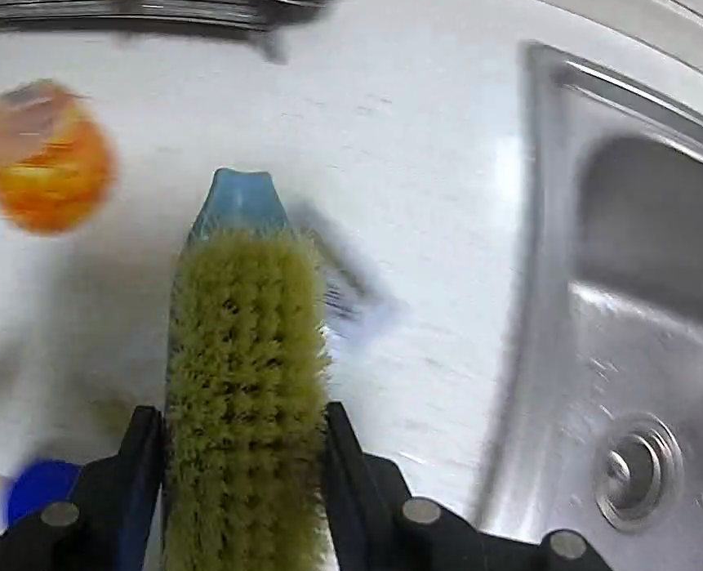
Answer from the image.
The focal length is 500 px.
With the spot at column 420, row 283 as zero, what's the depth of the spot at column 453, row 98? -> ~0.052 m.
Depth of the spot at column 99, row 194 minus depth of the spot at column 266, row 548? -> ~0.155 m.
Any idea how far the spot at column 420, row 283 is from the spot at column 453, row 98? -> ~0.130 m.
